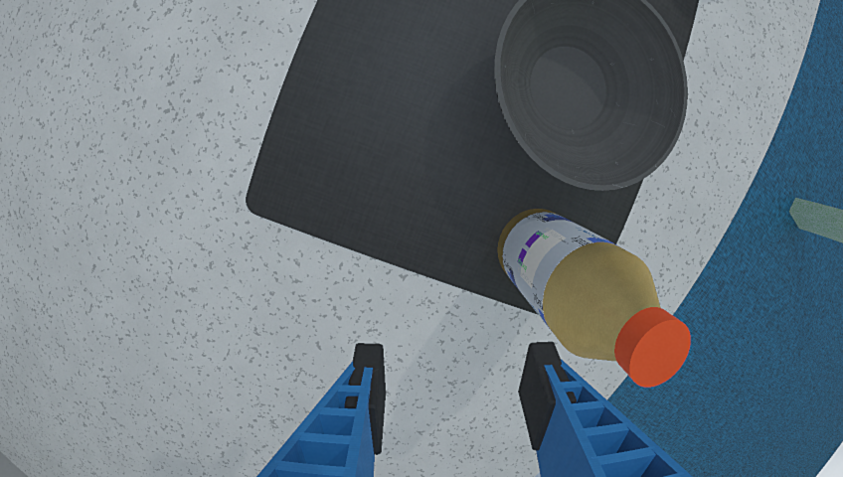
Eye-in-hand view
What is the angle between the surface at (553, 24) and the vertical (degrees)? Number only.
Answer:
42
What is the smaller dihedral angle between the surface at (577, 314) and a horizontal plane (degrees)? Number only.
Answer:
64
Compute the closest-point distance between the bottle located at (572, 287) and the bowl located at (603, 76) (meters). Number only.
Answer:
0.022
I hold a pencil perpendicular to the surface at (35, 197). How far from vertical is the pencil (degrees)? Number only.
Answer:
0
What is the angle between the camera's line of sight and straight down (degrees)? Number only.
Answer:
15
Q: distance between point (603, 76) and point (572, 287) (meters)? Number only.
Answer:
0.174
